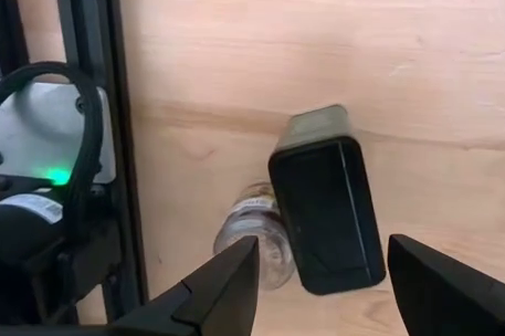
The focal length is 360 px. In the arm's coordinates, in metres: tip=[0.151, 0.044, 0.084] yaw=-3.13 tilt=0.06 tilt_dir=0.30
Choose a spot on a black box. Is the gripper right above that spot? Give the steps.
Black box: pixel (327, 213)
Spot straight below the gripper: (317, 227)
Offset right in the image ≈ 0.003 m
Offset up in the image ≈ 0.006 m
Image right, in the arm's axes = (cos(yaw), sin(yaw)) = (cos(-3.13), sin(-3.13)) = (-1.000, -0.012)
Image up, in the arm's axes = (-sin(yaw), cos(yaw)) = (0.012, -1.000)
Move = offset right · image right + offset up · image up = 0.003 · (-1.000, -0.012) + 0.006 · (0.012, -1.000) = (-0.003, -0.006) m
New position = tip + move = (0.151, 0.044) + (-0.003, -0.006) = (0.148, 0.038) m
Distance to move = √((-0.003)² + (-0.006)²) = 0.007 m
Lined up (within 0.02 m)? 0.007 < 0.02, so yes
